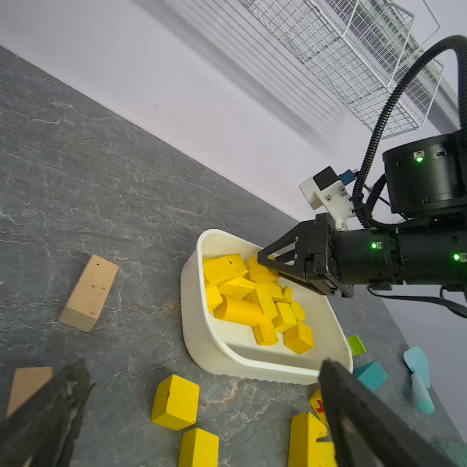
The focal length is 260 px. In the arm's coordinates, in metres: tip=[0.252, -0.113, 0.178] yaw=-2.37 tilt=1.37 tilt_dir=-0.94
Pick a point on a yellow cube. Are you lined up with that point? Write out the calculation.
Yellow cube: at (175, 402)
Where the gripper would land, going straight down: (63, 462)
Error right in the image ≈ 0.070 m
Error up in the image ≈ 0.041 m
Image right, in the arm's axes = (cos(yaw), sin(yaw)) = (cos(-2.37), sin(-2.37)) = (-0.717, -0.697)
Image up, in the arm's axes = (-sin(yaw), cos(yaw)) = (0.697, -0.717)
Move = error right × image right + error up × image up = 0.070 × (-0.717, -0.697) + 0.041 × (0.697, -0.717) = (-0.022, -0.078) m
Target = tip + move = (0.252, -0.113) + (-0.022, -0.078) = (0.230, -0.191) m
Distance to move = √((-0.022)² + (-0.078)²) = 0.081 m
Lined up (within 0.02 m)? 0.081 ≥ 0.02, so no
